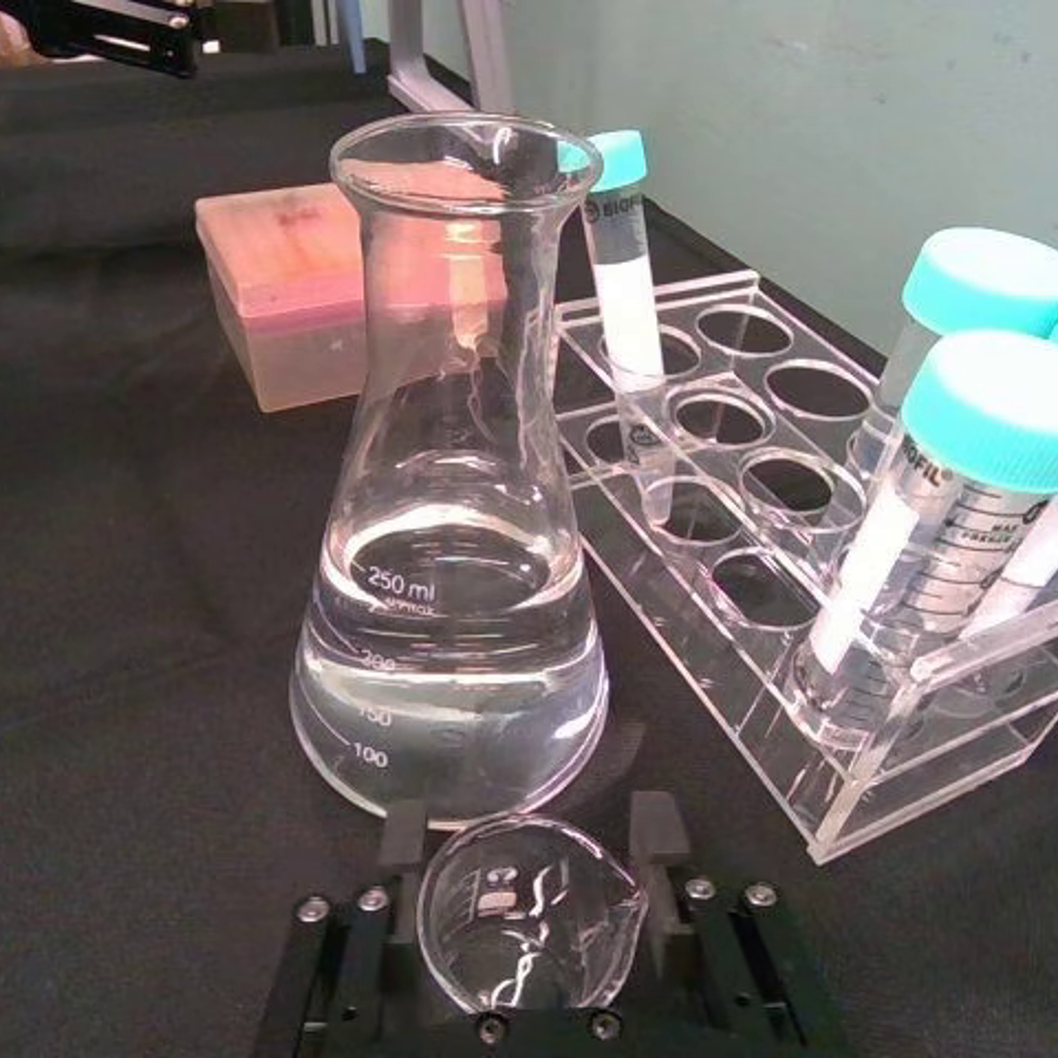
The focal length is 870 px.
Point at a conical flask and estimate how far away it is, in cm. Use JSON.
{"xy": [450, 666], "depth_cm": 18.7}
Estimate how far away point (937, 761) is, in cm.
21.8
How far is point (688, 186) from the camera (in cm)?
85.8
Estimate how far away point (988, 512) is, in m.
0.156
